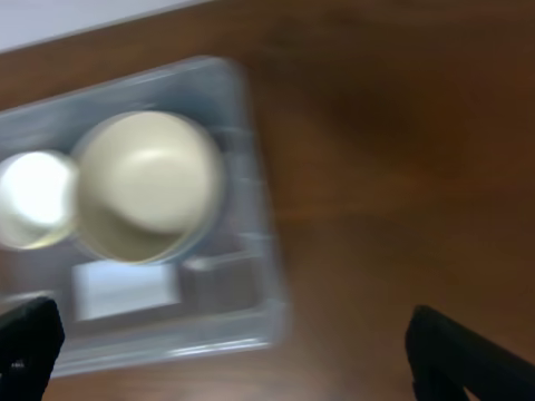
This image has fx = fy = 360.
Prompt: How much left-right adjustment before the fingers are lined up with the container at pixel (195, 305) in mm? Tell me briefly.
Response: 42 mm to the left, roughly.

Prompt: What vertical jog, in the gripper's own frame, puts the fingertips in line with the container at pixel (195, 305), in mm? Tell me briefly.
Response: Shift 230 mm down.

